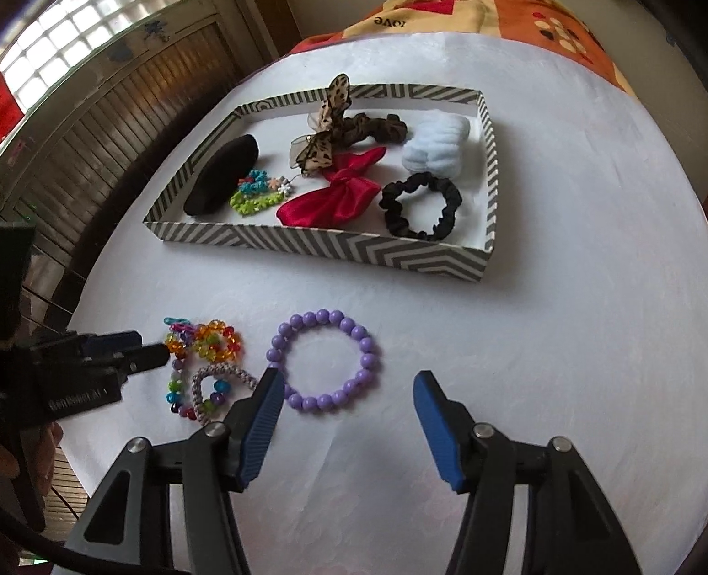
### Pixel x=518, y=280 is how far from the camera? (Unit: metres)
0.165 metres, roughly.

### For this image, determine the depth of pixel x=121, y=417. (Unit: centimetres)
It's 17.7 centimetres away.

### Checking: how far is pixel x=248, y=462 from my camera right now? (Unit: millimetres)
Its depth is about 66 millimetres.

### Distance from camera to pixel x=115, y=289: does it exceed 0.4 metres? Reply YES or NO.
NO.

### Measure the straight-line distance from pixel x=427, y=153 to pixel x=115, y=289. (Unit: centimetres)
Roughly 37.6 centimetres in a straight line.

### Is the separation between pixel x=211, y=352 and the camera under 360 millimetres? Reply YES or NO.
YES.

